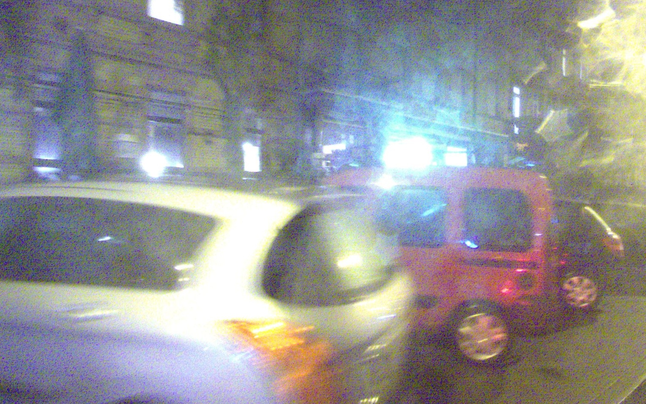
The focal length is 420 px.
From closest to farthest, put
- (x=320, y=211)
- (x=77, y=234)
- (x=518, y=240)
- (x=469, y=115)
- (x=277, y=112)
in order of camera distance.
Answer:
(x=320, y=211) → (x=77, y=234) → (x=518, y=240) → (x=277, y=112) → (x=469, y=115)

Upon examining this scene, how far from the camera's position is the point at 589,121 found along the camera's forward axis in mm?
19935

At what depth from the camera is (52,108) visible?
8040 millimetres

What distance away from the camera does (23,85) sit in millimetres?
9288

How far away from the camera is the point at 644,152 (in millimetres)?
36476

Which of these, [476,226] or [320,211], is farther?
[476,226]

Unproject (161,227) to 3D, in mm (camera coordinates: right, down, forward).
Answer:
(-733, 112, 1943)

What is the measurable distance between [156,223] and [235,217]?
1.29ft

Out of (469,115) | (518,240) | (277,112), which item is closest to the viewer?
(518,240)

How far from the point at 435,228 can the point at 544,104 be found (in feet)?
81.2

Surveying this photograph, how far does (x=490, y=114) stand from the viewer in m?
20.7

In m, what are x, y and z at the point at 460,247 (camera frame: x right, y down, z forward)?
(1.24, 0.40, 3.79)

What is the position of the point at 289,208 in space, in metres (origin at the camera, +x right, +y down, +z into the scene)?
(-0.15, 0.03, 1.86)

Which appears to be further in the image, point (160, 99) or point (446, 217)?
point (160, 99)

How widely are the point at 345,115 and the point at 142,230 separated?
43.1 ft

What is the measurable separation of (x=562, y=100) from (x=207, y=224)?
29.3 meters

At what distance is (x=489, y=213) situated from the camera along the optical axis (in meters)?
3.75

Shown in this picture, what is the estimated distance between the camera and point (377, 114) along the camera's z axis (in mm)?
15525

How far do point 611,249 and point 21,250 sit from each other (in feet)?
20.6

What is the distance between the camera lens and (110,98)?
10333 mm

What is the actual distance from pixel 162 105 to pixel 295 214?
10.4 meters

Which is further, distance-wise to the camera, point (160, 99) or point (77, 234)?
point (160, 99)

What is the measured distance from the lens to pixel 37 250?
2248 millimetres
